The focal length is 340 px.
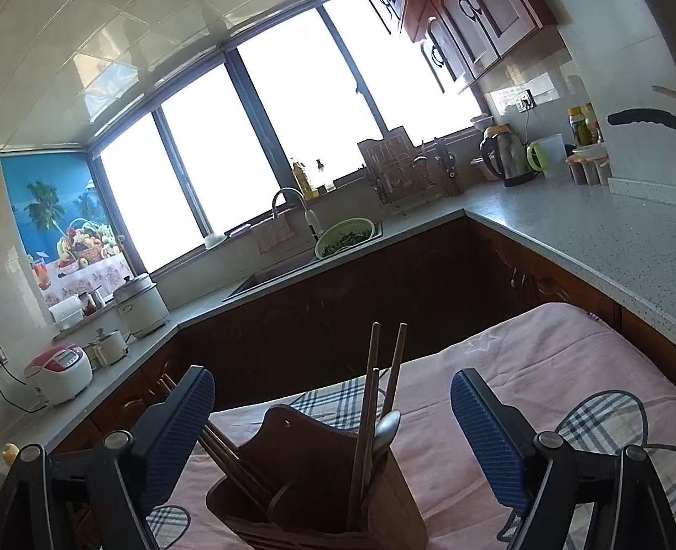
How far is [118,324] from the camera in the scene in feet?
5.092

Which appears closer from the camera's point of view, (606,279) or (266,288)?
(606,279)

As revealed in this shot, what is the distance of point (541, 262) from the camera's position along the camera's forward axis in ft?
2.056

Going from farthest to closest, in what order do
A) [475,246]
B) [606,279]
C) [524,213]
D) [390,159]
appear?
[390,159], [475,246], [524,213], [606,279]

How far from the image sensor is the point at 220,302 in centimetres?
145.7

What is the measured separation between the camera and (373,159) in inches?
58.08

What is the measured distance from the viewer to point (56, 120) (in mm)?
1318

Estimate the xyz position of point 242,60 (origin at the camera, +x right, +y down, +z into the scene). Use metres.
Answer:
(-0.547, -1.244, 1.635)

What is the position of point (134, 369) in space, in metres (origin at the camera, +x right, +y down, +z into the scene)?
(-0.774, 0.359, 1.092)

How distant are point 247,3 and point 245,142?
2.694 feet

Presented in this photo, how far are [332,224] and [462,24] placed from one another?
115.2 cm

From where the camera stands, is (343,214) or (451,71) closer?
(451,71)

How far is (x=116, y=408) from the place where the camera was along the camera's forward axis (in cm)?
93.5

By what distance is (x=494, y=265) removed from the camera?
102.9 cm

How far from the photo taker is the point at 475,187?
1421mm

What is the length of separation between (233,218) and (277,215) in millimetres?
341

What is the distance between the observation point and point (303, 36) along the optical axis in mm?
1580

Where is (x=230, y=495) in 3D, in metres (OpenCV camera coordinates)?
(-0.084, 0.175, 0.219)

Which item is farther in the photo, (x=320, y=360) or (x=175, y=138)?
(x=175, y=138)

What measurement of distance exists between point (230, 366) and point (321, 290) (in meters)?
0.578

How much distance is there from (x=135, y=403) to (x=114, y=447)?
1264mm

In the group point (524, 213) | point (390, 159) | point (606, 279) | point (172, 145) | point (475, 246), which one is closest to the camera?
point (606, 279)

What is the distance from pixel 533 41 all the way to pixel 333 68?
4.064 feet
